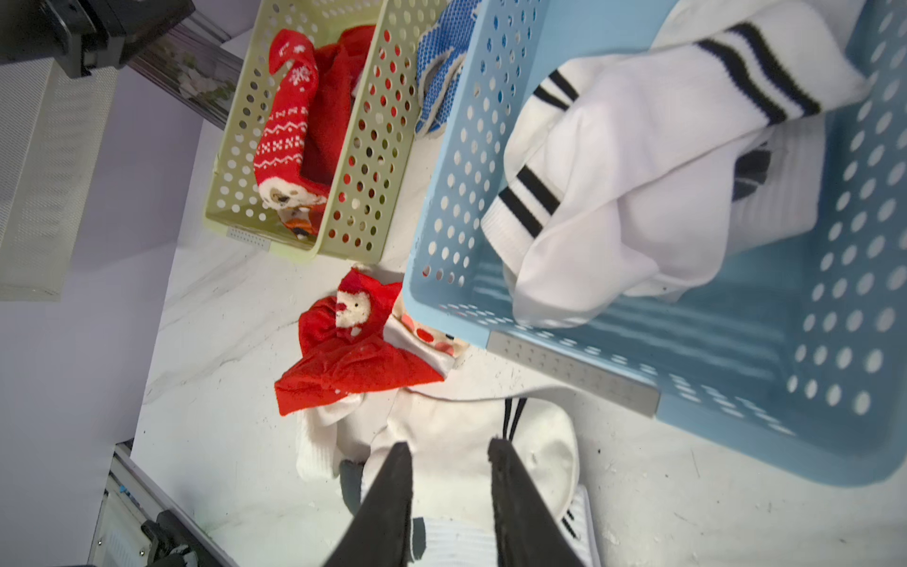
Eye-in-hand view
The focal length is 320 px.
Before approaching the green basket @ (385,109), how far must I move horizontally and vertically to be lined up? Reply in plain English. Pointing the fingers straight at the green basket @ (385,109) calls for a shift of 58mm to the left and 86mm up.
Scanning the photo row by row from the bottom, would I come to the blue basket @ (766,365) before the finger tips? No.
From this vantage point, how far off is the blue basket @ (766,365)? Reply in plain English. From where the picture was taken, the blue basket @ (766,365) is about 178mm away.
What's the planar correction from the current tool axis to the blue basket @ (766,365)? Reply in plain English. In the tool frame, pointing the fingers straight at the blue basket @ (766,365) calls for a shift of 178mm to the right and 33mm down.
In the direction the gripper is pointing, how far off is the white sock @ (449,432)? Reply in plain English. To be level with the white sock @ (449,432), the gripper must still advance 118mm.
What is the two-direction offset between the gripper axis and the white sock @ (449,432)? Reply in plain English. Aligning the claw with the white sock @ (449,432) in the end effector's frame takes 1mm to the left and 135mm down.
